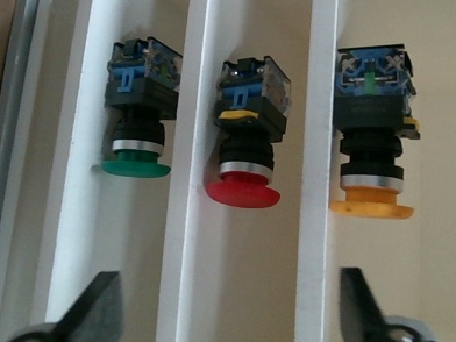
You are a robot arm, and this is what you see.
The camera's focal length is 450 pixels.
For the tool tip to get to the red button near (247, 139), move it 0.3 centimeters right, 4.4 centimeters up and 7.4 centimeters forward.
